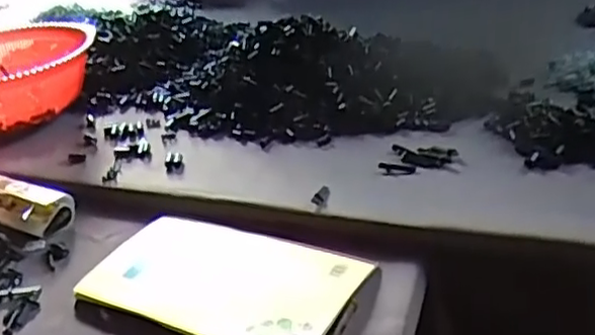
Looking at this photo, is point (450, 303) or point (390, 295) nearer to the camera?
point (390, 295)

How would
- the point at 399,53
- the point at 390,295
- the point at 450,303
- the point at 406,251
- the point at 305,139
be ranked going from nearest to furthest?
the point at 390,295 < the point at 406,251 < the point at 450,303 < the point at 305,139 < the point at 399,53

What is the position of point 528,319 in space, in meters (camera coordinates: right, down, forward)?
(0.210, 0.138, 0.655)

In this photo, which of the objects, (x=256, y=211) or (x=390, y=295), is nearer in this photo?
(x=390, y=295)

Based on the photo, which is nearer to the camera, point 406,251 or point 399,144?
point 406,251

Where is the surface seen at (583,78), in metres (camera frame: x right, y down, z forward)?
(0.340, -0.107, 0.853)

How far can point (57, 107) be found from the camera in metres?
0.839

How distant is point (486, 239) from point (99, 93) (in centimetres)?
55.2

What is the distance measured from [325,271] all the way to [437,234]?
10.7cm

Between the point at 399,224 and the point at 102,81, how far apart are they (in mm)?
506

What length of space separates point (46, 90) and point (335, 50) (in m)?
0.365

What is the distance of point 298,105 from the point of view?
790 mm

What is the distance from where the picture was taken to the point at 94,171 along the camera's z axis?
28.79 inches

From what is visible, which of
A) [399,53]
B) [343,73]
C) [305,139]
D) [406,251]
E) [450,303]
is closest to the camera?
[406,251]

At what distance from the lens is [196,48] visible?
40.05 inches

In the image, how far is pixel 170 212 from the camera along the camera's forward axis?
65.6cm

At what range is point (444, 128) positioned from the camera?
2.494 ft

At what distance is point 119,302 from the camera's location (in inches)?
20.98

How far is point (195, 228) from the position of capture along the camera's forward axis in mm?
637

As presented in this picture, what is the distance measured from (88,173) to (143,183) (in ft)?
0.250

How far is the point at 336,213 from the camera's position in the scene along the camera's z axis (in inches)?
24.49

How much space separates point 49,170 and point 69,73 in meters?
0.145

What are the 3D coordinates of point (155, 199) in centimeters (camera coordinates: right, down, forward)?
(-14.2, 3.2, 67.0)
